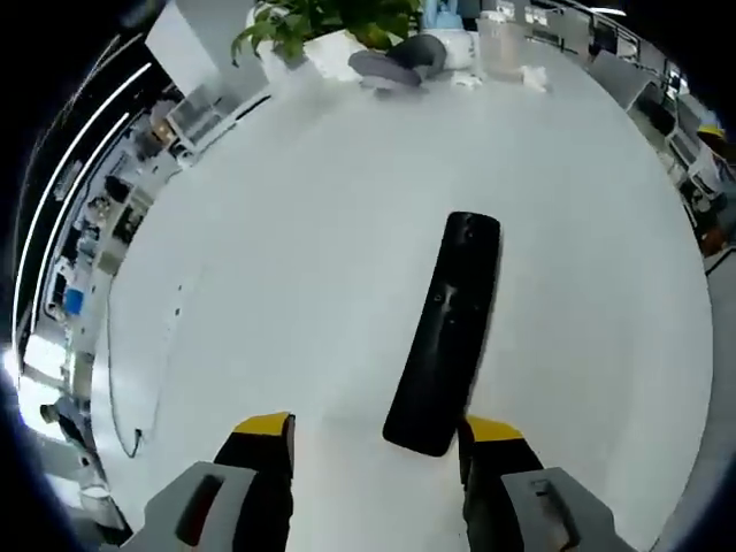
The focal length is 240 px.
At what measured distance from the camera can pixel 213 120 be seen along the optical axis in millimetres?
1364

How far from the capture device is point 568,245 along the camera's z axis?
0.138 meters

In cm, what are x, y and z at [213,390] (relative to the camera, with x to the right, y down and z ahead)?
(-14.7, 8.3, 16.5)

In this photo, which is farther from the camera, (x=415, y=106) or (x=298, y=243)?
(x=415, y=106)

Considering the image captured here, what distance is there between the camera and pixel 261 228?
0.216 metres

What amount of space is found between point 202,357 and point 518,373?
256 mm

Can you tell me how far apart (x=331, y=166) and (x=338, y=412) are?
0.227 meters

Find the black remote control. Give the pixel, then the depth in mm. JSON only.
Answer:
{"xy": [443, 332], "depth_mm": 129}

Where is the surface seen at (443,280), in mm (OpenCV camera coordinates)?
(37, -10, 141)

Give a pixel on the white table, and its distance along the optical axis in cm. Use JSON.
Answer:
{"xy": [288, 288], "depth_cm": 18.1}

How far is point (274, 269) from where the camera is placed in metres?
0.191

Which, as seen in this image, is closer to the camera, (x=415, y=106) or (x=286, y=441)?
(x=286, y=441)

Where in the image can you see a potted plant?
(329, 25)

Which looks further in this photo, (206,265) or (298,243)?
(206,265)

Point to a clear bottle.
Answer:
(504, 29)

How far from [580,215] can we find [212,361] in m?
0.343

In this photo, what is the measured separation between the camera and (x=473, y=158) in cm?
18.6

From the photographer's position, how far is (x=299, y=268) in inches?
7.25

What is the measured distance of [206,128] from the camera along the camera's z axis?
1326 mm

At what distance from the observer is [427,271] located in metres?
0.157

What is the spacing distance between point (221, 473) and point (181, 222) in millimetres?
422
